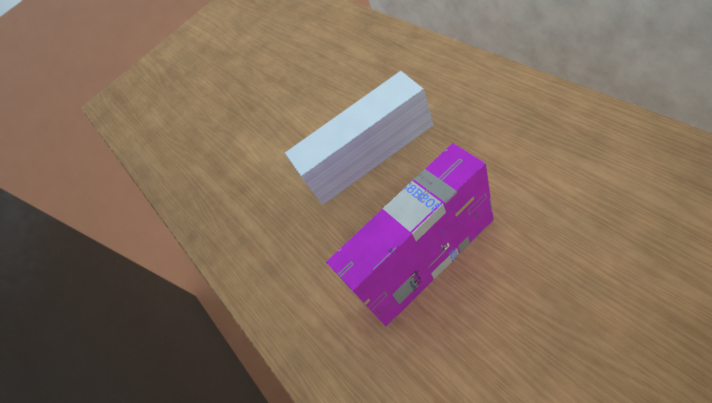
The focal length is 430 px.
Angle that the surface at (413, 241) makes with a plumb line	0 degrees
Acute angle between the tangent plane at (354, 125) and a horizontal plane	0 degrees
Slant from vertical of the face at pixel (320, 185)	0 degrees
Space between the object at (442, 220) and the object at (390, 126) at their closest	12.2cm
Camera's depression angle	53 degrees
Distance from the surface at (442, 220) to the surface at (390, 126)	18.1cm
